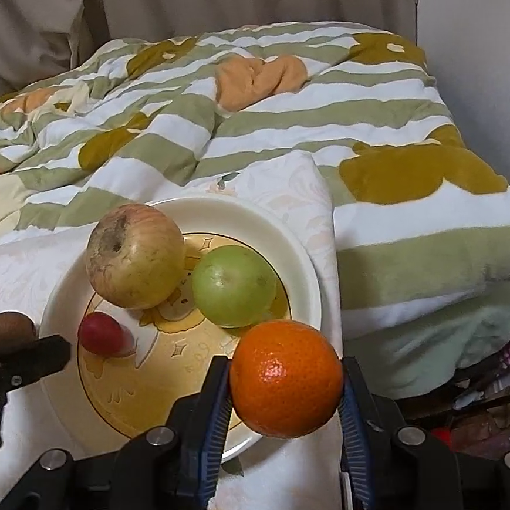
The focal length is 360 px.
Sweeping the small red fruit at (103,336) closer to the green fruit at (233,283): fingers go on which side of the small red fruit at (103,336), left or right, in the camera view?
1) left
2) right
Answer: 1) left
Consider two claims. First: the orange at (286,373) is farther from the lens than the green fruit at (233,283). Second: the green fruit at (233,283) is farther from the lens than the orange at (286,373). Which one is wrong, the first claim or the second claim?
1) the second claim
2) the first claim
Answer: 2) the first claim
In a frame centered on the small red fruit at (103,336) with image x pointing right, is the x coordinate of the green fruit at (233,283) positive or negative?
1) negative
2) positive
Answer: 2) positive
